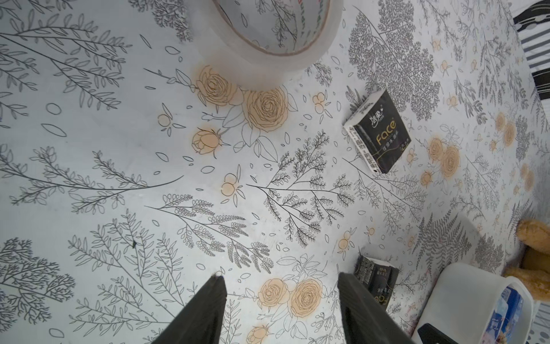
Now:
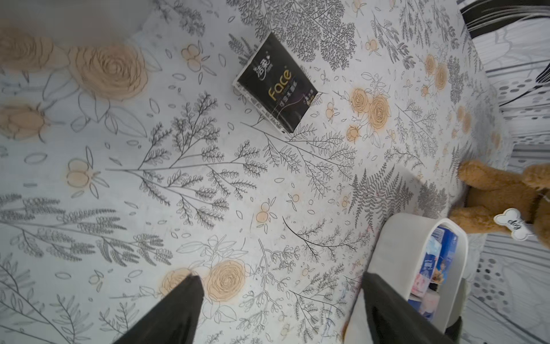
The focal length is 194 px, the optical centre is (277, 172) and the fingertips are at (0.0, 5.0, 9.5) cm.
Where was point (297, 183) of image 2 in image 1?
[375, 217]
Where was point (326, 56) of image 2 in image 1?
[414, 108]
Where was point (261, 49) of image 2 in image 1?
[377, 103]
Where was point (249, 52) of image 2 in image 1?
[358, 101]
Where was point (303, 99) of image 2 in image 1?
[400, 145]
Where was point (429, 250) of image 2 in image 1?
[496, 309]
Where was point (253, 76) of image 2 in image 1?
[366, 124]
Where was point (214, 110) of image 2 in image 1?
[326, 146]
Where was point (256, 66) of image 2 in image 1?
[372, 116]
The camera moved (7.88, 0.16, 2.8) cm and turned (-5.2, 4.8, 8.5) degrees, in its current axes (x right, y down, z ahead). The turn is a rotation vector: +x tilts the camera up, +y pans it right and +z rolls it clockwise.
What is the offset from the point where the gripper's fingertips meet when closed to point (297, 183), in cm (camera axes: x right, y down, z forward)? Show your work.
In image 1: (375, 217)
Lens distortion: small
Corrected for the turn = (375, 217) rotated by (5.2, -4.8, -8.5) degrees = (358, 185)
Parallax in x = 358 - 297 = 61 px
Pixels from centre = 358 - 277 = 81 px
Depth = (focal length · move right - pixels from centre · move ahead) / parallax = (194 · 7.88 - 81 · 2.8) / 61 = (1528.72 - 226.8) / 61 = 1301.92 / 61 = 21.3 cm
Right of the camera ≈ 2.2 cm
Down from the camera ≈ 1.0 cm
Offset = (right, down, depth) - fingertips = (2.2, 1.0, 21.3) - (0.0, 5.0, 9.5) = (2.2, -4.0, 11.8) cm
Between the fingers? no
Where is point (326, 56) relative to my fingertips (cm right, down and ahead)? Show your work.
In image 1: (414, 108)
Lens distortion: small
Corrected for the turn = (414, 108) rotated by (5.2, -4.8, -8.5) degrees = (384, 73)
Parallax in x = 384 - 326 = 58 px
Pixels from centre = 384 - 277 = 107 px
Depth = (focal length · move right - pixels from centre · move ahead) / parallax = (194 · 7.88 - 107 · 2.8) / 58 = (1528.72 - 299.6) / 58 = 1229.12 / 58 = 21.2 cm
Right of the camera ≈ 5.4 cm
Down from the camera ≈ -12.0 cm
Offset = (right, down, depth) - fingertips = (5.4, -12.0, 21.2) - (0.0, 5.0, 9.5) = (5.4, -17.0, 11.7) cm
Between the fingers? no
